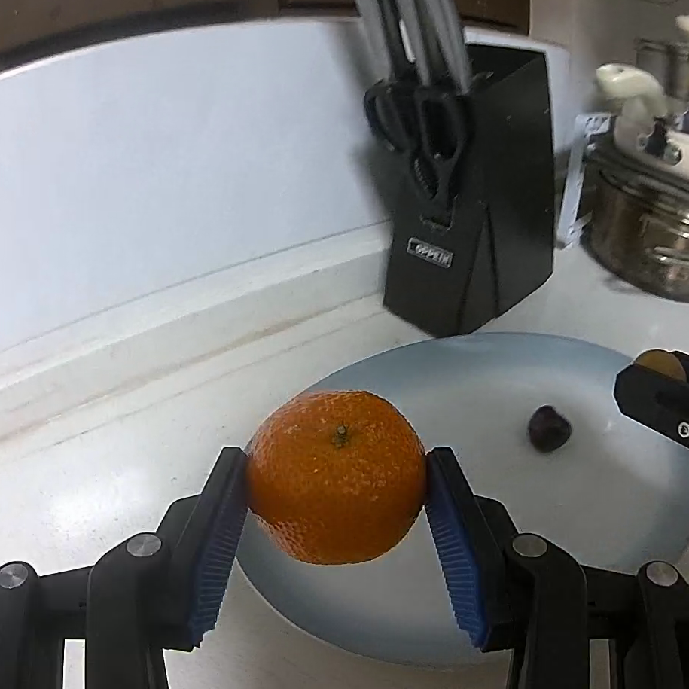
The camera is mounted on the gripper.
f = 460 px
(1) Gust hitting the black knife block at (x=455, y=275) on its centre-facing side: would it move left or right in the photo?
[1] right
[2] left
Solution: 1
(2) Applying a synthetic depth-of-field filter focused right near the lens, which would lose less detail, the small fruit at (x=334, y=462) or the black knife block at (x=455, y=275)?
[1] the small fruit
[2] the black knife block
Solution: 1
(3) Which side edge of the image does the black knife block at (x=455, y=275) fail to be nearer to than the small fruit at (x=334, y=462), right or left?
[1] right
[2] left
Solution: 2
